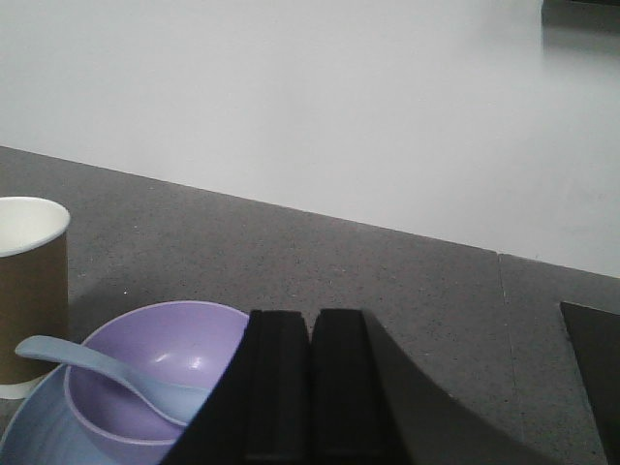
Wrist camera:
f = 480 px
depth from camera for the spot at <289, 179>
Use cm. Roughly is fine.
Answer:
70
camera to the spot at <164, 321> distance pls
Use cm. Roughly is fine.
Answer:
37
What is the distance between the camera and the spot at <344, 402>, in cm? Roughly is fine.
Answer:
8
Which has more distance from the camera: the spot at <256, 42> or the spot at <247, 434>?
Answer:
spot at <256, 42>
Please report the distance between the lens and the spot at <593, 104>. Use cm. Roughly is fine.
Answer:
55
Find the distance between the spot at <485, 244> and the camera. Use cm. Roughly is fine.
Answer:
65
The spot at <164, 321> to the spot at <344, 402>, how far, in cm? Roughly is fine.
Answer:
32
